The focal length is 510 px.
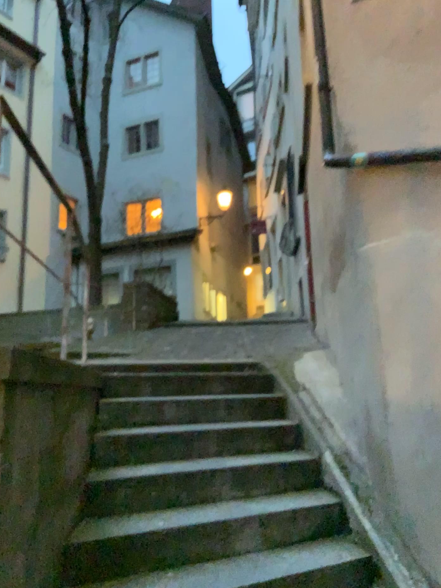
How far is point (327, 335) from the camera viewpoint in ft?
14.5

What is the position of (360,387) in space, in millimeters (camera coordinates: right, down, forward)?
(788, 528, 2856)

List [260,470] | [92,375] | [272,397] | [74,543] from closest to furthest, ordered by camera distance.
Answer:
[74,543] → [92,375] → [260,470] → [272,397]

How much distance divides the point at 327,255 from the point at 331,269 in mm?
121

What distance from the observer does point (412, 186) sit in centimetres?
264

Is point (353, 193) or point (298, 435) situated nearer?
point (353, 193)

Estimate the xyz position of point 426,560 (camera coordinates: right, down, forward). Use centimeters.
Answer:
(92, 119, 228)

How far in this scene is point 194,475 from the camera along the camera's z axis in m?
2.81

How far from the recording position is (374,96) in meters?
2.82

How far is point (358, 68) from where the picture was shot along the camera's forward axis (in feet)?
9.53

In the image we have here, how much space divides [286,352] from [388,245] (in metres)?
2.04

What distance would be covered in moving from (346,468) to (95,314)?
2151 millimetres

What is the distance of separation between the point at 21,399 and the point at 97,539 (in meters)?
0.96

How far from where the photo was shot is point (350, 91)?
292 cm

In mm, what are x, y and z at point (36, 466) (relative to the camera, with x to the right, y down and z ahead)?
(-615, 573, 1697)

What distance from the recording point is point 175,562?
7.37ft

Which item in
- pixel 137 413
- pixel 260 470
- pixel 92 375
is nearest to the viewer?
pixel 92 375

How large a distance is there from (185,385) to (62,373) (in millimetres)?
1961

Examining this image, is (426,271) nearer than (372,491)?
Yes

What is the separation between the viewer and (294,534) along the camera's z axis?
101 inches

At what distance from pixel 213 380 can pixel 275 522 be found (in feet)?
5.09

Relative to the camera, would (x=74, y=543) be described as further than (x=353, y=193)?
No

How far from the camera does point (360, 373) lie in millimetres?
2852
